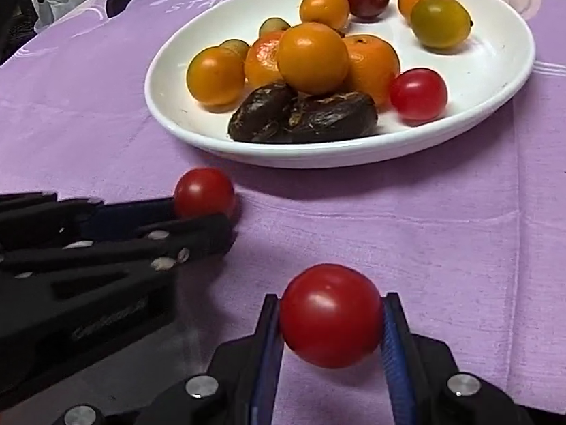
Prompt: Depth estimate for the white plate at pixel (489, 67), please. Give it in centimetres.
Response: 24.7 centimetres

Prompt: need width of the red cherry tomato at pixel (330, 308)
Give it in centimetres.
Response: 2.8 centimetres

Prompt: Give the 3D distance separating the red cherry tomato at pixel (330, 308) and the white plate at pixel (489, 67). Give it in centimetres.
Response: 20.7 centimetres

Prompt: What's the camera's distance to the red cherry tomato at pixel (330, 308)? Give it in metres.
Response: 0.104 metres

